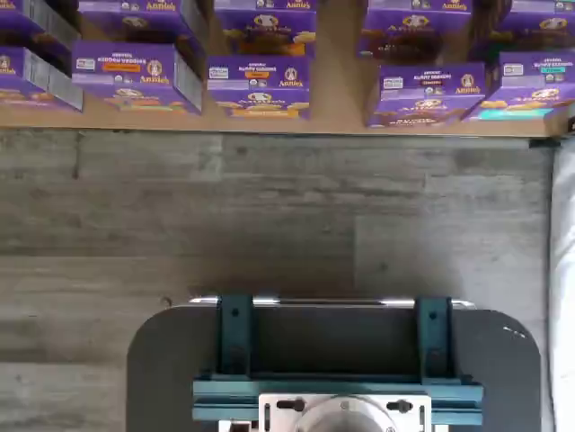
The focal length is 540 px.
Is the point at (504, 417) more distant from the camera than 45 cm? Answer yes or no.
yes

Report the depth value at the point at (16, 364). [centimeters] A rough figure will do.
102 cm

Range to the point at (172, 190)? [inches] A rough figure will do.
40 in

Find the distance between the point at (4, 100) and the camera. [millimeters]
885 mm

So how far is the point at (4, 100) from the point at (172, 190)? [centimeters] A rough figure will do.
31 cm

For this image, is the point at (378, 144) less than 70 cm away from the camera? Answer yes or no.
no

